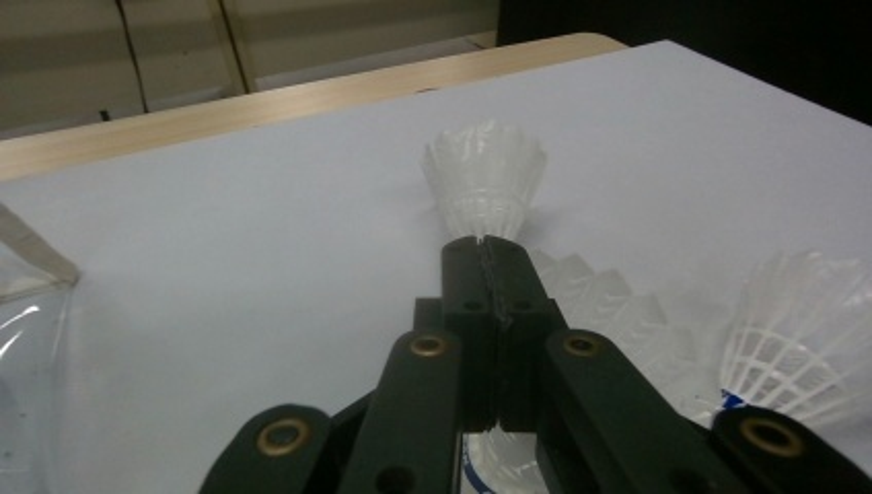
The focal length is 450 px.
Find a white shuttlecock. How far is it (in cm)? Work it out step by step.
Location: (482, 165)
Edges: (426, 178), (537, 182)
Size in the image = √((537 - 426)² + (182 - 178)²) = 111 px
Actual size ≈ 5.4 cm
Depth = focal length · actual size / size in the image = 450 · 5.4 / 111 = 21.9 cm
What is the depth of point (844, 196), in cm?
26.6
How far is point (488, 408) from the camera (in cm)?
8.5
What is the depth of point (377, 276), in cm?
21.6
